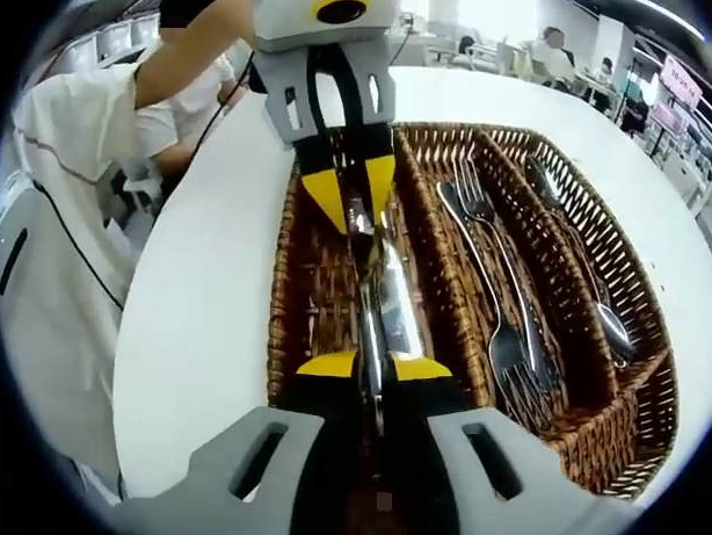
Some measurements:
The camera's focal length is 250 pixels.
- Depth estimate for the white table located at (206, 325), please. Use centimeters. Just the number.
= 15.8
- When you look at this photo, can you tell me which of the two, the surface at (195, 325) or the surface at (543, 378), is positioned farther away from the camera that took it?
= surface at (195, 325)
- Give me the difference in range between the surface at (450, 157) and the surface at (343, 207), the first being farther. Use centimeters. Just the number.
= 5.9
- What distance separates the surface at (434, 303) from the camera? Use centimeters. Just the number.
= 13.6
- Let me know the depth of the surface at (288, 294). Use centimeters. Just the number.
= 11.8
